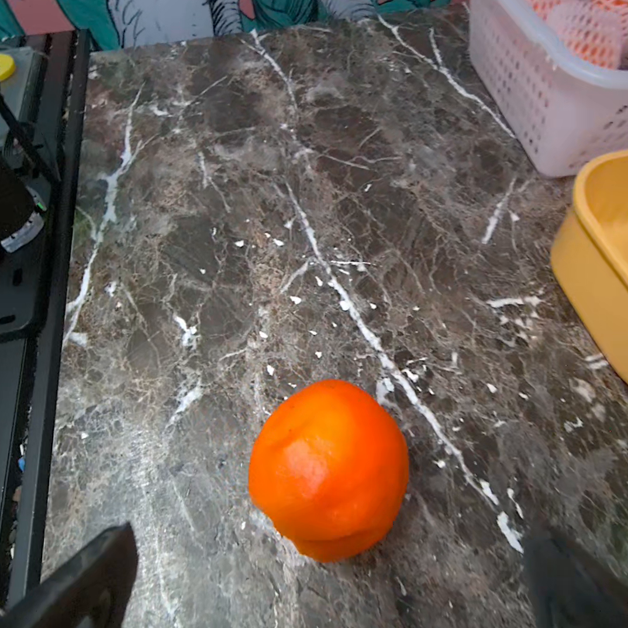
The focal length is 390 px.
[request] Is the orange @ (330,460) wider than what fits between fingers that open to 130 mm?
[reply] No
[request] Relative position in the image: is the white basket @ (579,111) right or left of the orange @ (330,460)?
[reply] Right
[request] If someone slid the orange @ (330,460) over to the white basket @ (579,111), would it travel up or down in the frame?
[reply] Up
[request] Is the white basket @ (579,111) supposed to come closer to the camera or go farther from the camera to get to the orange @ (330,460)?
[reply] Closer
